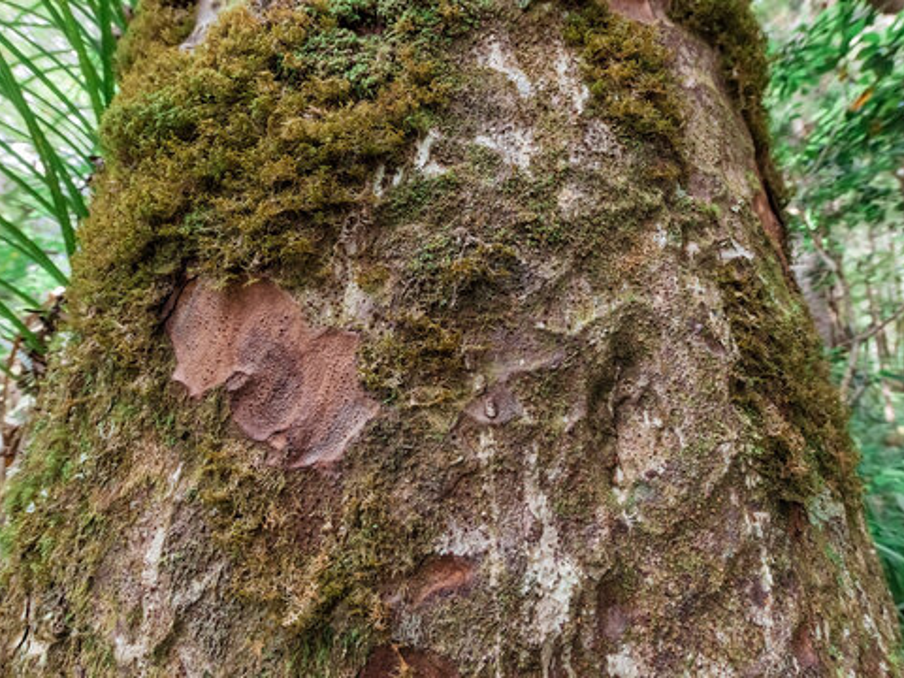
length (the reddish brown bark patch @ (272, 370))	0.20 m
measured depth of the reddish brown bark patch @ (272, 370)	0.57 m
